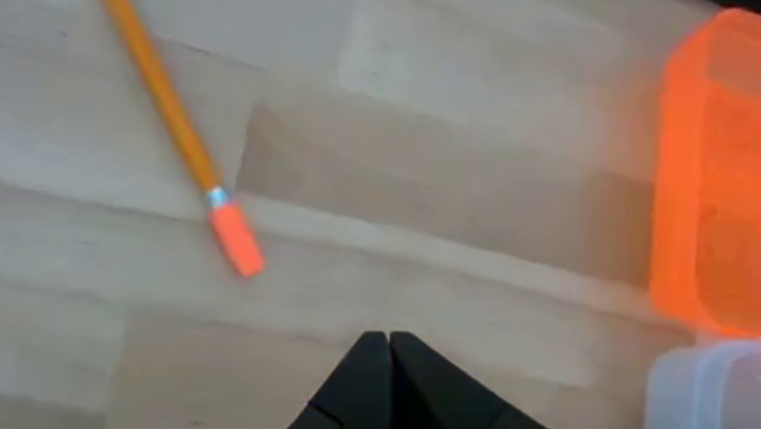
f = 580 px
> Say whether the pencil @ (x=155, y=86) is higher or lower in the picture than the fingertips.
higher
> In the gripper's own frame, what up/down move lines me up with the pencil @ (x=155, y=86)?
45 mm up
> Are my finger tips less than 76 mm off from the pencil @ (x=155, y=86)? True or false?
false
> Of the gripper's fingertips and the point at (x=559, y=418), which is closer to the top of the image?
the gripper's fingertips
